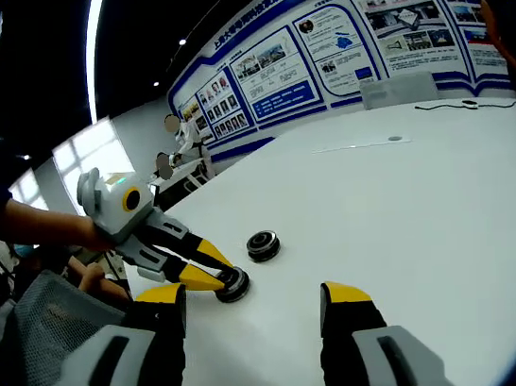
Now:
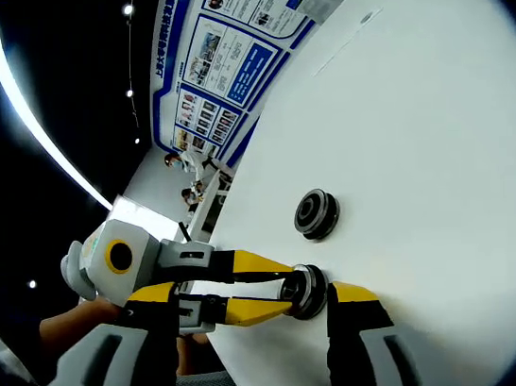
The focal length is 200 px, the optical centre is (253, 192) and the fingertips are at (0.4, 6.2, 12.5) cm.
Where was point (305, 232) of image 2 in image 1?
[251, 251]
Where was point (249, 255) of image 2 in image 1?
[211, 245]
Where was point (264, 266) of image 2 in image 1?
[216, 256]
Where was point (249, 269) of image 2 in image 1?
[207, 253]
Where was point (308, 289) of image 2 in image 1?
[237, 282]
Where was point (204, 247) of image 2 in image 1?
[183, 227]
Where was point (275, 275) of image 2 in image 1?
[220, 264]
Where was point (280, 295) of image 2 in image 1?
[218, 277]
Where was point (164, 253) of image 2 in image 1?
[153, 216]
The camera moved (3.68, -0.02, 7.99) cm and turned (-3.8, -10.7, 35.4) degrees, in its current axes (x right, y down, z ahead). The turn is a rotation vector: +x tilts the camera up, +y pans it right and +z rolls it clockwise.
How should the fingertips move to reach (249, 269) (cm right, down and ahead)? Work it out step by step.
In image 1: (207, 253)
Lens distortion: small
Corrected for the turn = (207, 253) rotated by (3.8, 10.7, -35.4) degrees = (282, 243)
Parallax in x = 282 - 249 = 33 px
Pixels from centre = 282 - 253 = 29 px
Depth = (focal length * move right - pixels from centre * move ahead) / parallax = (200 * 3.68 - 29 * 7.99) / 33 = (736 - 231.71) / 33 = 504.29 / 33 = 15.3 cm
Right of the camera ≈ -0.3 cm
Down from the camera ≈ 6.2 cm
From the fingertips = (right, down, depth) - fingertips = (-0.3, 6.2, 15.3) - (0.4, 6.2, 12.5) = (-0.7, 0.0, 2.8) cm
Between the fingers? no
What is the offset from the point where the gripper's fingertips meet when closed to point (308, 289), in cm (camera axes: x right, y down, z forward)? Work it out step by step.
In image 1: (237, 282)
Lens distortion: significant, but it mostly cancels in the depth
Corrected for the turn = (237, 282) rotated by (3.8, 10.7, -35.4) degrees = (323, 251)
Parallax in y = 251 - 289 = -38 px
Pixels from centre = 251 - 192 = 59 px
Depth = (focal length * move down - pixels from centre * move ahead) / parallax = (200 * (-0.02) - 59 * 7.99) / (-38) = (-4 - 471.41) / (-38) = -475.41 / (-38) = 12.5 cm
Right of the camera ≈ 3.9 cm
Down from the camera ≈ 6.8 cm
From the fingertips = (right, down, depth) - fingertips = (3.9, 6.8, 12.5) - (0.4, 6.2, 12.5) = (3.5, 0.6, 0.0) cm
Between the fingers? maybe
